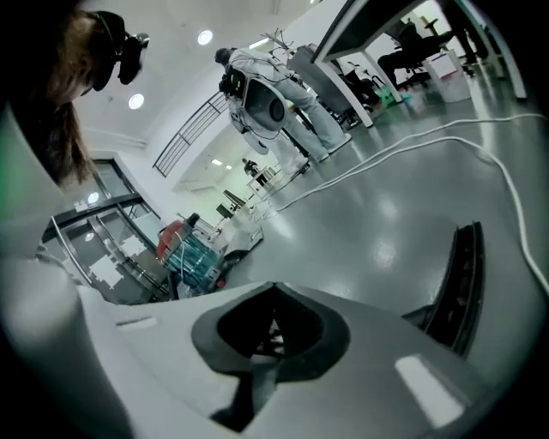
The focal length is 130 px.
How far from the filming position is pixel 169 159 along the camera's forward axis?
150.23 inches

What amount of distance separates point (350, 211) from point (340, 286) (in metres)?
0.227

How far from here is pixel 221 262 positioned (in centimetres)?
70.8

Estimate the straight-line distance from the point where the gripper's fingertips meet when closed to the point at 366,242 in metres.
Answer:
0.244

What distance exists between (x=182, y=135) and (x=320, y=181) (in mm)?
5448

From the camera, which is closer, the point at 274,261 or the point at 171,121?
the point at 274,261

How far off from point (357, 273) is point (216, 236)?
3894 millimetres

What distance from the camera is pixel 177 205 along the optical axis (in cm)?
389.9

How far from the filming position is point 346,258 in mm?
255

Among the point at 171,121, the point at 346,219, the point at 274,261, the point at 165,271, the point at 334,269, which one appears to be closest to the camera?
the point at 334,269

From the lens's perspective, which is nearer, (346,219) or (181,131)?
(346,219)

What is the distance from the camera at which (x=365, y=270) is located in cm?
20.3

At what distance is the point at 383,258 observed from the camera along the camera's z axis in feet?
0.631

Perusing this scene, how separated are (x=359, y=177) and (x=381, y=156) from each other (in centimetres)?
14.9

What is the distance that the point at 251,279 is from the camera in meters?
0.478

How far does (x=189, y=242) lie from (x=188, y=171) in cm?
485.4

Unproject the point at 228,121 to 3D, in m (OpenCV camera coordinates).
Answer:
(-1.620, -3.341, 3.691)

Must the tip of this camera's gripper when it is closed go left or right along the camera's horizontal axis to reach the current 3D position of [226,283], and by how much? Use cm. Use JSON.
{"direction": "left", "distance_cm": 24.8}

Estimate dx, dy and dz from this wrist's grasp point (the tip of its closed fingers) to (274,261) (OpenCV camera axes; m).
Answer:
(0.003, 0.099, 0.354)

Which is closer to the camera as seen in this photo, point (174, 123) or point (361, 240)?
point (361, 240)

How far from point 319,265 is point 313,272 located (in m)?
0.022

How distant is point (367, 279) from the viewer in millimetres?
189

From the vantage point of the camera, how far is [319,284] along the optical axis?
25.7 centimetres

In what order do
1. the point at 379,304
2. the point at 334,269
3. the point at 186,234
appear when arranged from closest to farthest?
the point at 379,304 → the point at 334,269 → the point at 186,234

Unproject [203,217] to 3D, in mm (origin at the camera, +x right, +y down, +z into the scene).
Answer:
(-2909, -74, 4851)

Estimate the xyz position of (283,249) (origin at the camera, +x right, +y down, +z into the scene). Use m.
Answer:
(0.027, 0.114, 0.475)

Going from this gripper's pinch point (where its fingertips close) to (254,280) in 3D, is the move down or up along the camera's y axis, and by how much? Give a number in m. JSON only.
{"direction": "down", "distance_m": 0.175}
